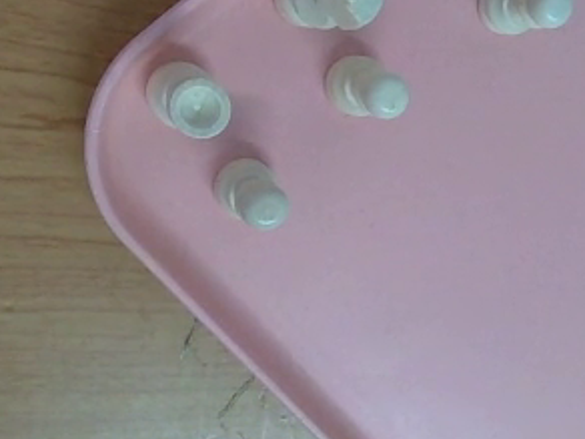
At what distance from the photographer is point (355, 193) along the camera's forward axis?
0.718ft

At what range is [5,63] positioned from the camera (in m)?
0.188

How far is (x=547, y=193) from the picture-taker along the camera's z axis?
237 mm

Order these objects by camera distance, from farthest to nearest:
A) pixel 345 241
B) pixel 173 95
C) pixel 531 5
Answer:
pixel 345 241 > pixel 531 5 > pixel 173 95

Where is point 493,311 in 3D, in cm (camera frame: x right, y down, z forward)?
(6.3, 2.9, 24.2)

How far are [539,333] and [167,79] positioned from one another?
0.473ft

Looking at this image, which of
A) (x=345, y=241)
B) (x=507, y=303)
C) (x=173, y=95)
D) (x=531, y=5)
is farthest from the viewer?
(x=507, y=303)

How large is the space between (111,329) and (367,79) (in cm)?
9.3

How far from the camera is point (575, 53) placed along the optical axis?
22.8cm

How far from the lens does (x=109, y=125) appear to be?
0.634 feet

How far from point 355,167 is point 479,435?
10.3 cm

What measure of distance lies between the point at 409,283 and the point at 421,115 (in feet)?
0.163

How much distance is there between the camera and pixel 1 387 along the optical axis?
0.205 meters

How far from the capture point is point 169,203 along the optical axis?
20.5cm

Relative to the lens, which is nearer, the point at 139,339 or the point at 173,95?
the point at 173,95

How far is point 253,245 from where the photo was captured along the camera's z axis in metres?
0.214

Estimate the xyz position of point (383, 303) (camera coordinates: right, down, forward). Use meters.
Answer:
(0.027, 0.025, 0.230)

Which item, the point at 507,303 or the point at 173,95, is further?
the point at 507,303

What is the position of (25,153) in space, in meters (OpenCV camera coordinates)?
(-0.064, -0.016, 0.194)

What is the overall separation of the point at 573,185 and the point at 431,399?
0.265 feet

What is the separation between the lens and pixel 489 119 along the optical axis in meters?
0.225

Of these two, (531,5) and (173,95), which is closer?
(173,95)
